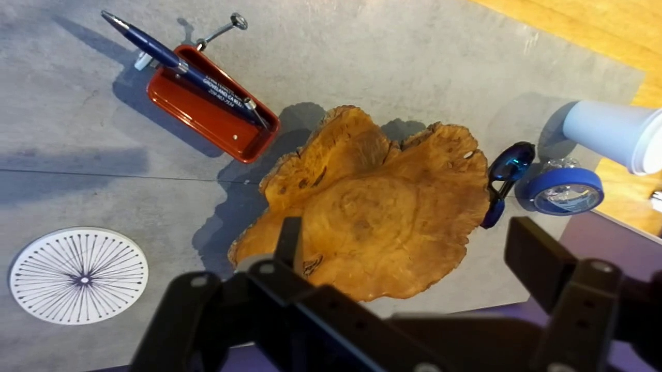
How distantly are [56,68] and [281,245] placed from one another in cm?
25.6

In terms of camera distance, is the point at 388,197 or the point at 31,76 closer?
the point at 31,76

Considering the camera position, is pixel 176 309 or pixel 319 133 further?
pixel 319 133

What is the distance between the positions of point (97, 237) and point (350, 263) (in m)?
0.263

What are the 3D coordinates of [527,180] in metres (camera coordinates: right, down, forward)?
(0.291, -0.012, 0.568)

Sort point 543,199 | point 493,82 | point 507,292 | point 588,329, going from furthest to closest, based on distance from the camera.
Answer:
point 507,292 > point 543,199 > point 493,82 > point 588,329

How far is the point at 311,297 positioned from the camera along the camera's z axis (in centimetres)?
9.4

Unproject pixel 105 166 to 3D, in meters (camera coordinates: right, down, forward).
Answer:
(-0.190, -0.018, 0.317)

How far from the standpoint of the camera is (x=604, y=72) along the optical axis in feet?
1.771

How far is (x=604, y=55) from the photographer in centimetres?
52.4

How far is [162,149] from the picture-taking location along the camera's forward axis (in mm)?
331

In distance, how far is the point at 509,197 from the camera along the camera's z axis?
0.569 m

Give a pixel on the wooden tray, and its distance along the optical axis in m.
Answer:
(365, 204), 0.442 m

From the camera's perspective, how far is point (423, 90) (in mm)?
422

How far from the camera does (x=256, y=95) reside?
0.345m

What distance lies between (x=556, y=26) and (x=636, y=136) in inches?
6.55

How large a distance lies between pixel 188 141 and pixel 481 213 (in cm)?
34.8

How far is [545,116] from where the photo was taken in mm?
527
